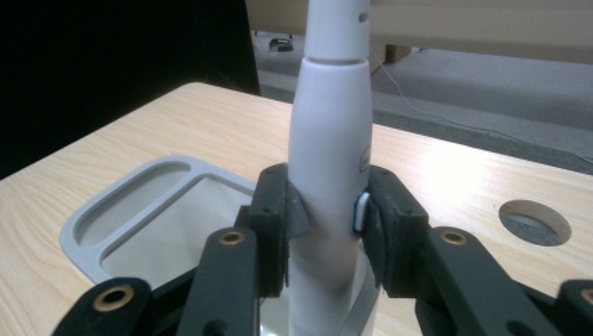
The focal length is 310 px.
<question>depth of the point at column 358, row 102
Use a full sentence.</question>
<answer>Seen from the camera, the point at column 358, row 102 lies at a depth of 3.2 inches.</answer>
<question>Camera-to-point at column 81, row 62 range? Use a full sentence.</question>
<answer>The point at column 81, row 62 has a depth from the camera of 31.4 inches.</answer>
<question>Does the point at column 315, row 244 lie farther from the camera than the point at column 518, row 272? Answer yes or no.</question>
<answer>No</answer>
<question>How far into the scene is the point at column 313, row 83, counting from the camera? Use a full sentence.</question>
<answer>The z-distance from the camera to the point at column 313, row 83 is 3.2 inches.</answer>
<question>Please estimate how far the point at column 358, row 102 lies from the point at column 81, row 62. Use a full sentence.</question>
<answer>The point at column 358, row 102 and the point at column 81, row 62 are 37.9 inches apart.</answer>
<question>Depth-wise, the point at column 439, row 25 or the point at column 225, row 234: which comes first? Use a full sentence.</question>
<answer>In this photo, of the point at column 439, row 25 and the point at column 225, row 234, the one closer to the camera is the point at column 225, row 234.</answer>
